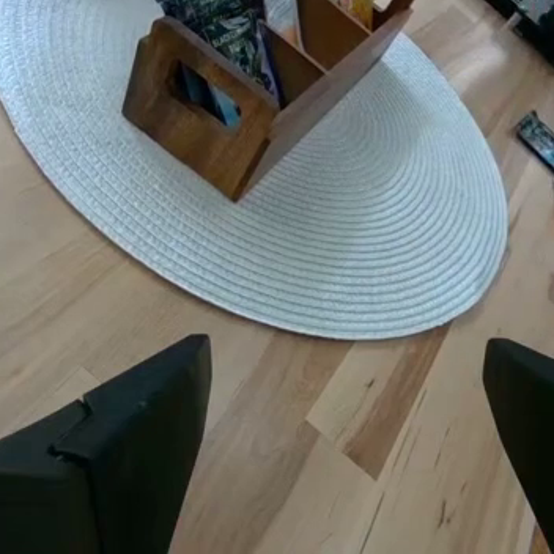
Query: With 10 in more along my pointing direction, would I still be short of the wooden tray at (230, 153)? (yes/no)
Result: no
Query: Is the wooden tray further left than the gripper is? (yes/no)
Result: yes
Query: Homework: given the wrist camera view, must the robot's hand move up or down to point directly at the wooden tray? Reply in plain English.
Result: Up, in its own frame.
